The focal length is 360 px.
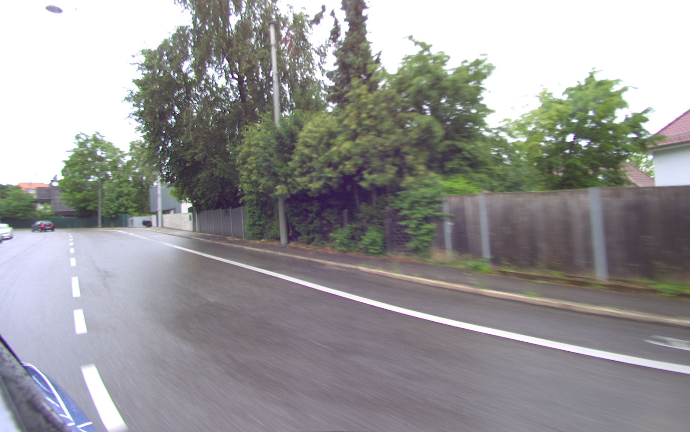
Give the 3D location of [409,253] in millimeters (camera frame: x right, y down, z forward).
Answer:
(2079, 1102, 10595)

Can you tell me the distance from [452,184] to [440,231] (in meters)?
1.27

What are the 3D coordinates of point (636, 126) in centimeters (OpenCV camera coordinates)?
(1257, -365, 1518)

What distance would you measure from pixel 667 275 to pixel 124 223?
5783 cm

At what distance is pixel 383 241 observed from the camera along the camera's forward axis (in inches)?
440

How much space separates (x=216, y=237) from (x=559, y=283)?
66.1 feet

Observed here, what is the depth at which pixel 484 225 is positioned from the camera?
8.74 meters

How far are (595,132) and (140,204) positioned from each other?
6145 cm

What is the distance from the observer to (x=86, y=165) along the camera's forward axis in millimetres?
56365

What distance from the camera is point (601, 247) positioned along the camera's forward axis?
7.06 m

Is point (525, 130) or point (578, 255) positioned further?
point (525, 130)

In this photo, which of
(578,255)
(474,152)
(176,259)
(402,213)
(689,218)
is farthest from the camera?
(176,259)

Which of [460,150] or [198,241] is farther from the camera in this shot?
[198,241]

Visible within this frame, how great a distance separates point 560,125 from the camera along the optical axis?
1495cm

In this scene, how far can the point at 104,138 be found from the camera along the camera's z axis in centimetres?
5670

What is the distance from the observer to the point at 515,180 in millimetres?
11840

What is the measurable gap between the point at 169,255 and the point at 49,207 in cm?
6872

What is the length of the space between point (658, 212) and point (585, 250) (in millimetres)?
1333

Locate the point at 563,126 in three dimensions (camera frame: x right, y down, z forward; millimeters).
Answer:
(9312, -3562, 14911)

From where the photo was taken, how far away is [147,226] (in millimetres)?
43965

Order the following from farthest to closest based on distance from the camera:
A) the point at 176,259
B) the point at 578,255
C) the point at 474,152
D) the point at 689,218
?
the point at 176,259 → the point at 474,152 → the point at 578,255 → the point at 689,218

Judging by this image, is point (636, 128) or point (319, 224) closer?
point (319, 224)

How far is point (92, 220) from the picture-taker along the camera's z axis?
56.7 meters
